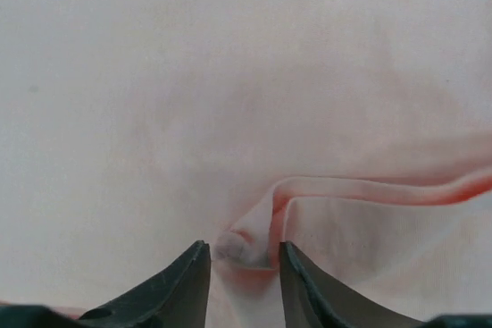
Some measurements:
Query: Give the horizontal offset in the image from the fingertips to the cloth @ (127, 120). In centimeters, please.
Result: Left: 5.3 cm.
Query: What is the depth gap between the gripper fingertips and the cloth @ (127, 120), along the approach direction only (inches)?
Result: ~2.0 in.
